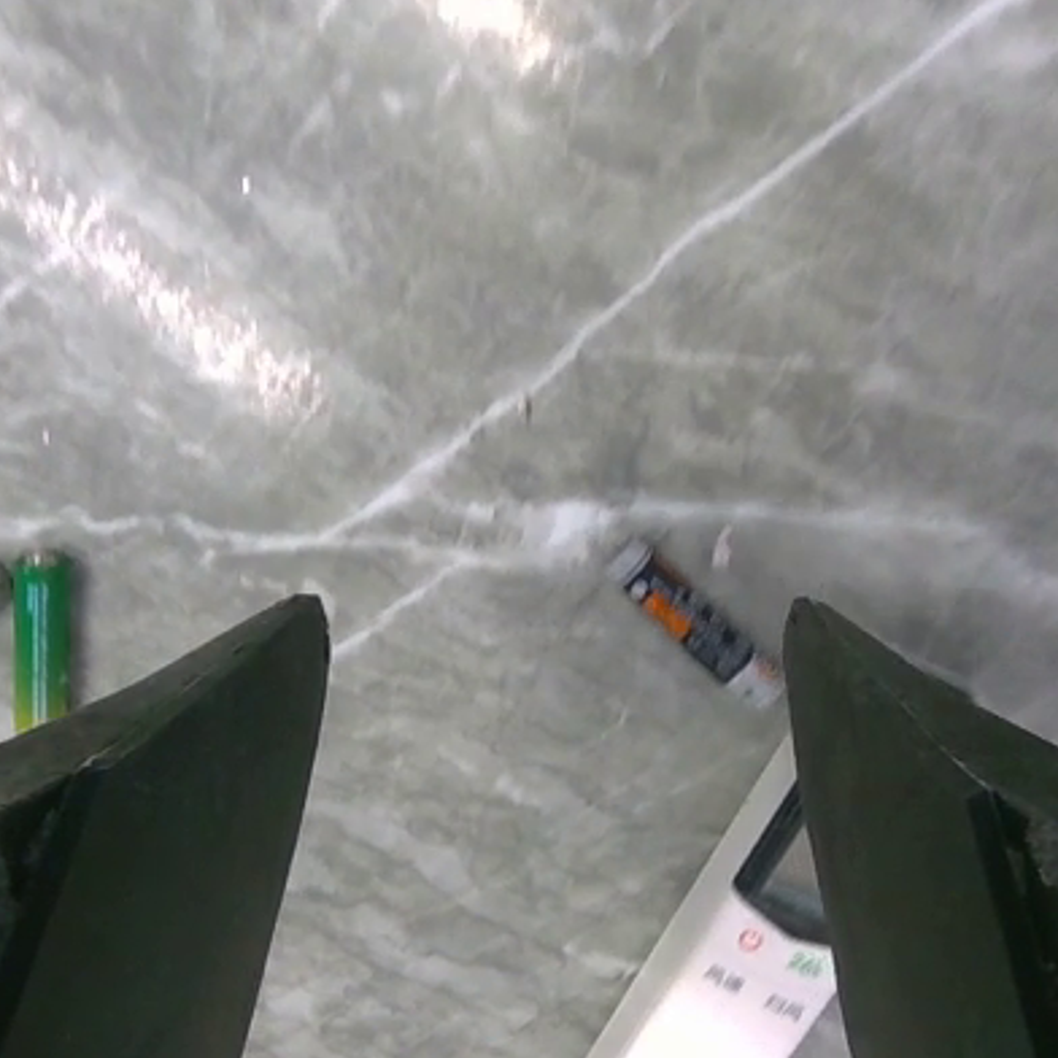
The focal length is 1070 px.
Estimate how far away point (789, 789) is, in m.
0.201
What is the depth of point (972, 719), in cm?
10.0
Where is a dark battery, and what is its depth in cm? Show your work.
Pixel: (659, 589)
Opposite edges: (622, 554), (775, 698)
Size in the image = sqrt((775 - 622)**2 + (698 - 554)**2) = 210 px
Actual size ~ 4.3 cm
Distance from the camera = focal length * actual size / size in the image = 1070 * 4.3 / 210 = 21.9 cm
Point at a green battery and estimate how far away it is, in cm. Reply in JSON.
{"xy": [41, 570], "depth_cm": 22.0}
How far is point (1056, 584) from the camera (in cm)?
20.2
